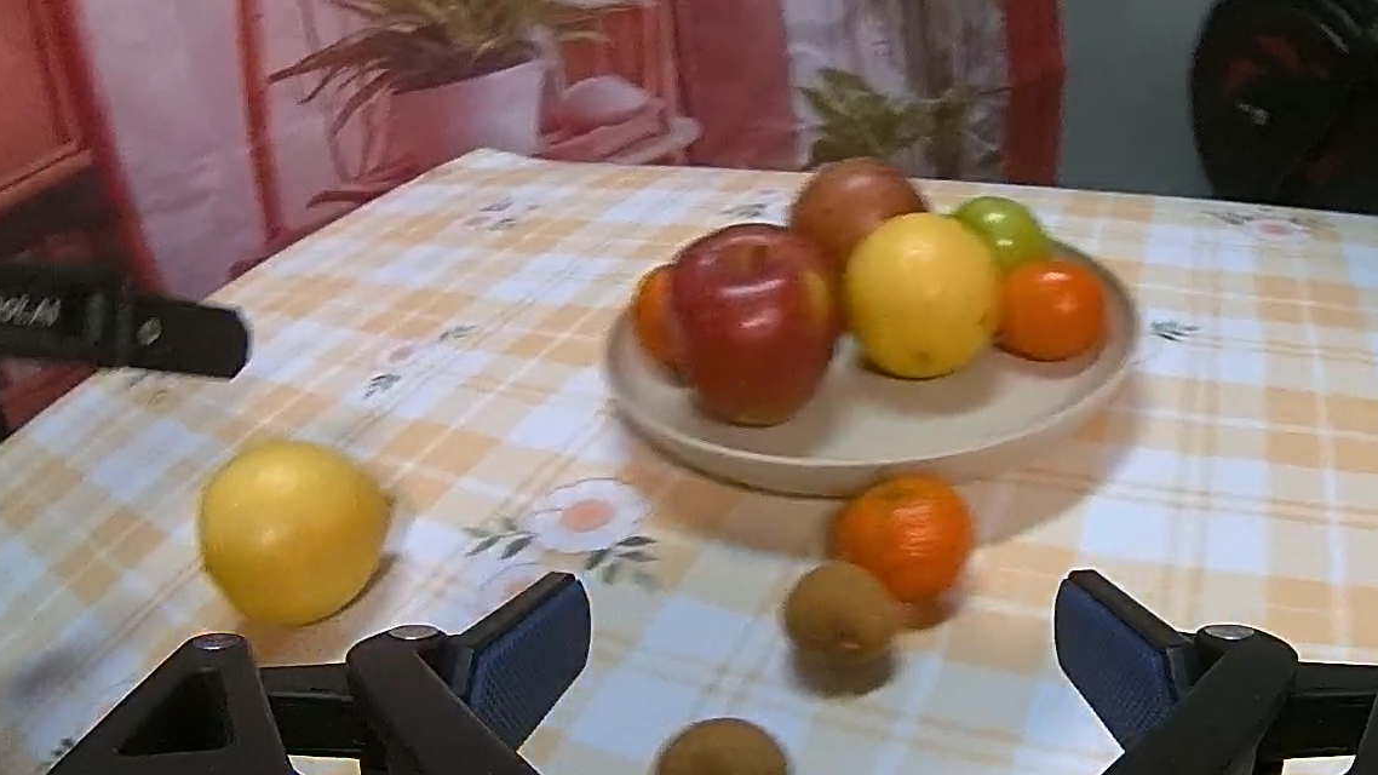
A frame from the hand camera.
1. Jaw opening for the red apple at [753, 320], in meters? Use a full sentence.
To fit around the red apple at [753, 320], the fingers should spread 0.053 meters.
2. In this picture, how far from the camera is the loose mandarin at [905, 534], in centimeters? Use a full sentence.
The z-distance from the camera to the loose mandarin at [905, 534] is 22.7 centimeters.
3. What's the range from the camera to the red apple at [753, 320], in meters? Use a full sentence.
The red apple at [753, 320] lies at roughly 0.281 meters from the camera.
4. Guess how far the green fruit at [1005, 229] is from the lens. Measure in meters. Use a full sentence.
Seen from the camera, the green fruit at [1005, 229] lies at a depth of 0.341 meters.
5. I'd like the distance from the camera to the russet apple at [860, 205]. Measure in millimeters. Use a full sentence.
The depth of the russet apple at [860, 205] is 353 millimeters.
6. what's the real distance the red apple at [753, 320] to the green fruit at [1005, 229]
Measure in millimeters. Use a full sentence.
The Euclidean distance from the red apple at [753, 320] to the green fruit at [1005, 229] measures 116 millimeters.
